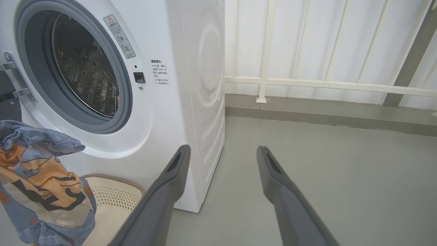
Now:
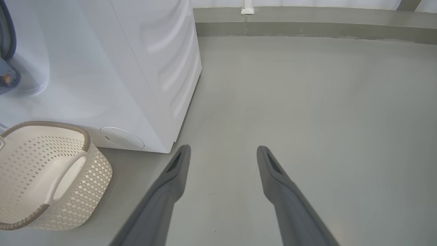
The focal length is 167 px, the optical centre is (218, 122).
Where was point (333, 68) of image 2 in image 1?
[332, 152]
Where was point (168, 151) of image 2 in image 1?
[197, 210]
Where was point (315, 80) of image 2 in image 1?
[318, 161]
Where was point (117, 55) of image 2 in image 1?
[189, 143]
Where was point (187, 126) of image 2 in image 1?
[213, 191]
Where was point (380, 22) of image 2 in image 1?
[369, 115]
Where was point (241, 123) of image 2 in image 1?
[257, 193]
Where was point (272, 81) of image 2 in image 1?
[282, 159]
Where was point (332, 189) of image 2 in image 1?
out of view
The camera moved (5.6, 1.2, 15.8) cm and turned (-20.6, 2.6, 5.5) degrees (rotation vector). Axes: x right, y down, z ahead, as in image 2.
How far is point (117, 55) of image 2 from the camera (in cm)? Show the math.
Same point in image 1: (189, 143)
Lens distortion: small
With the camera's turn undone = (189, 143) rotated by (20.6, -2.6, -5.5) degrees = (180, 85)
Disparity in x = 180 - 117 = 63 px
Pixels from centre = 180 - 218 = -38 px
Depth = (focal length · move right - pixels from centre · move ahead) / disparity = (167 · 5.6 - (-38) · 15.8) / 63 = (935.2 - (-600.4)) / 63 = 1535.6 / 63 = 24.4 cm
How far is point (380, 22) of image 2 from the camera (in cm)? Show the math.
Same point in image 1: (369, 115)
Lens distortion: too large to triangulate
Depth by eye ≈ 71.9 cm
